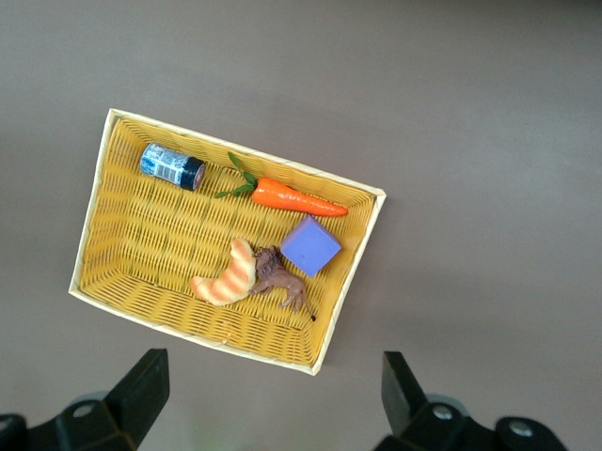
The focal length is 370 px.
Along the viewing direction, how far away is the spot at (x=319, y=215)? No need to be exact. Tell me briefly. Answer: The camera is 54 cm from the spot at (x=319, y=215).
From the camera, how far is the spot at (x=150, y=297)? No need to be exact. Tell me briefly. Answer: About 55 cm.
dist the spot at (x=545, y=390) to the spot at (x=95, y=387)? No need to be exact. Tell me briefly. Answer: Somewhere around 76 cm.
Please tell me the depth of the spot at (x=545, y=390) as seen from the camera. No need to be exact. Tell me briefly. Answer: Approximately 60 cm.
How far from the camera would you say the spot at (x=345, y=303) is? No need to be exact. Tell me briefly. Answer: The camera is 59 cm from the spot at (x=345, y=303).
